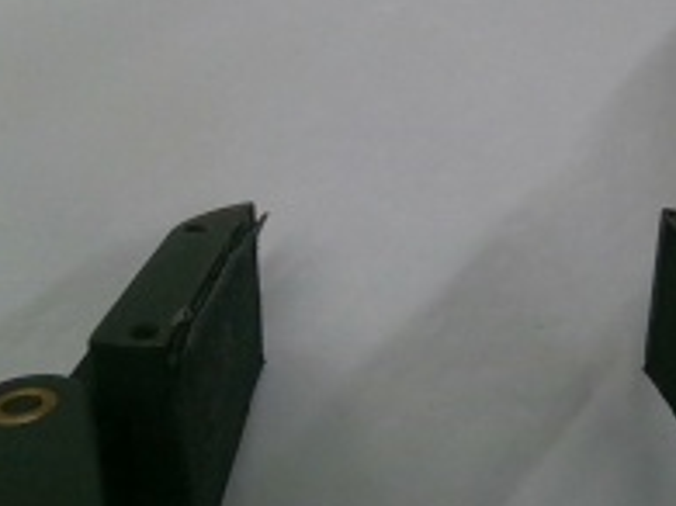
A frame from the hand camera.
the surface at <580, 400> depth estimate - 9.6 cm
front-most of the surface at <459, 358>, the surface at <556, 84> - the surface at <459, 358>
sensor-to-surface at <365, 126> distance - 11.3 cm
